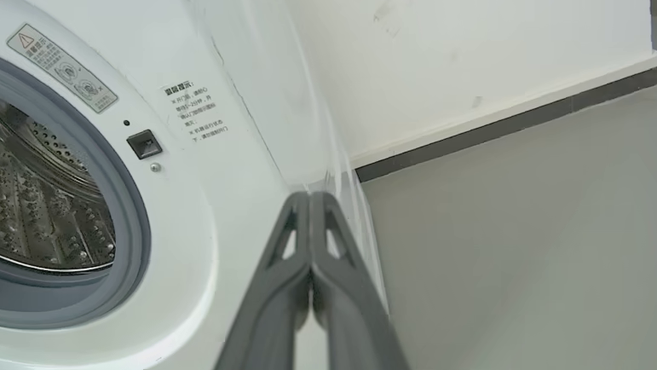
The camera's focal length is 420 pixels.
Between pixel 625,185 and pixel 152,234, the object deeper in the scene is pixel 625,185.
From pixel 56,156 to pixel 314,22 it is 23.3 inches.
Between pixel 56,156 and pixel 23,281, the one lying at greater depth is pixel 56,156.
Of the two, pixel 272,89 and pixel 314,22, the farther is pixel 314,22.
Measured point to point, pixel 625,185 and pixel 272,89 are 26.6 inches apart.
